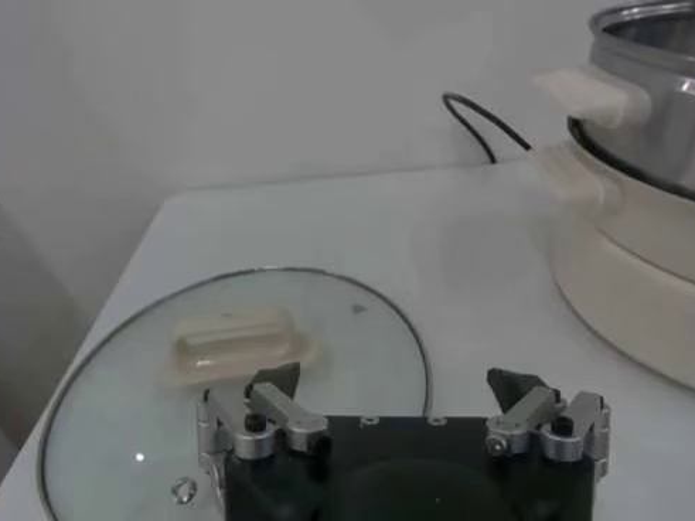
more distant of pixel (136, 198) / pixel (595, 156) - pixel (136, 198)
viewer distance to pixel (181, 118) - 0.587 m
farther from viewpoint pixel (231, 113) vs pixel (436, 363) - pixel (231, 113)
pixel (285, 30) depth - 0.538 m
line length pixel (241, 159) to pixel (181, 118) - 0.086 m
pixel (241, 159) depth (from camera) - 0.623 m
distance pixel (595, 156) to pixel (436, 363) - 0.193 m
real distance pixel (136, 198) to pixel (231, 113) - 0.180 m
